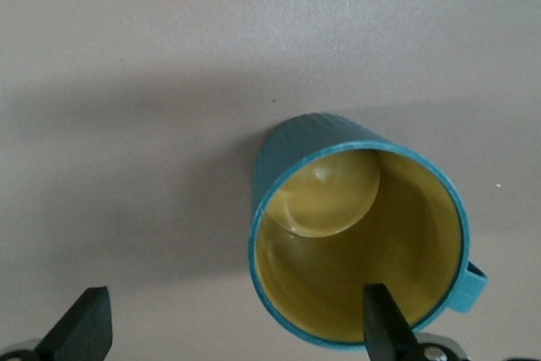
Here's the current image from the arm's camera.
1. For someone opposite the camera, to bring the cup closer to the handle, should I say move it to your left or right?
Left.
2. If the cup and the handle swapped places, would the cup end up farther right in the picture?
Yes.
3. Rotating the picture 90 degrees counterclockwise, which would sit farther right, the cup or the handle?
The handle.
